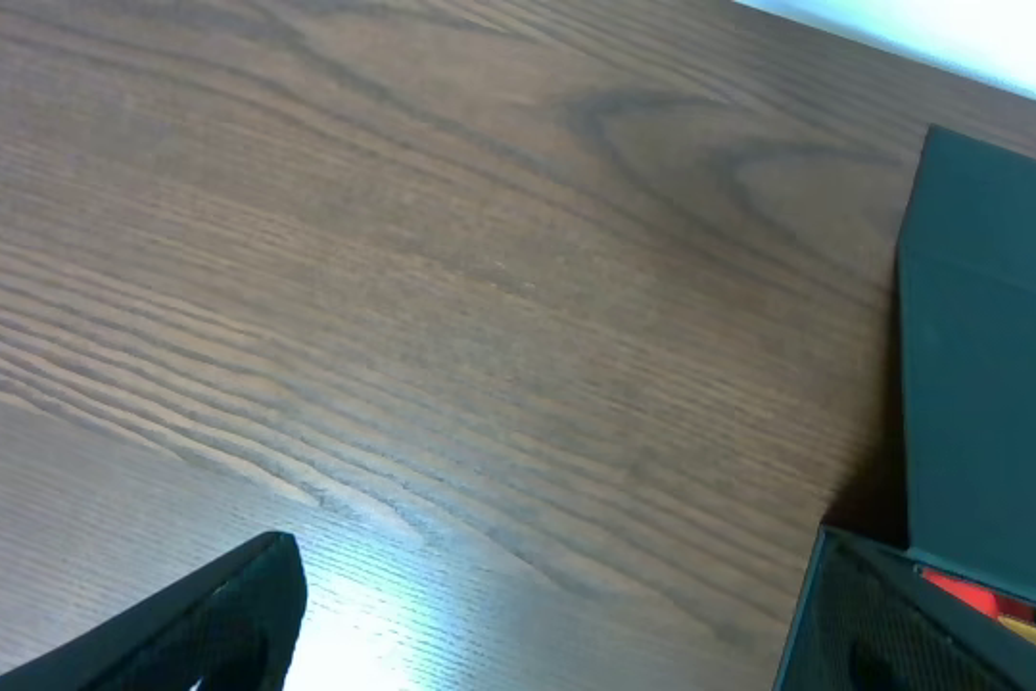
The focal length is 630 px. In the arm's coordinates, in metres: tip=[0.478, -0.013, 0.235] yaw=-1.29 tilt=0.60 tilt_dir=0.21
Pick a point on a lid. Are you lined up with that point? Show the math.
Lid: at (1031, 240)
Where the gripper would land, going straight down: (529, 472)
Error right in the image ~ 0.289 m
Error up in the image ~ 0.134 m
Image right, in the arm's axes = (cos(yaw), sin(yaw)) = (cos(-1.29), sin(-1.29)) = (0.277, -0.961)
Image up, in the arm's axes = (-sin(yaw), cos(yaw)) = (0.961, 0.277)
Move = error right * image right + error up * image up = 0.289 * (0.277, -0.961) + 0.134 * (0.961, 0.277) = (0.209, -0.241) m
New position = tip + move = (0.478, -0.013) + (0.209, -0.241) = (0.687, -0.254) m
Length of the move = sqrt(0.209**2 + (-0.241)**2) = 0.319 m
Lined up (within 0.02 m)? 0.319 >= 0.02, so no
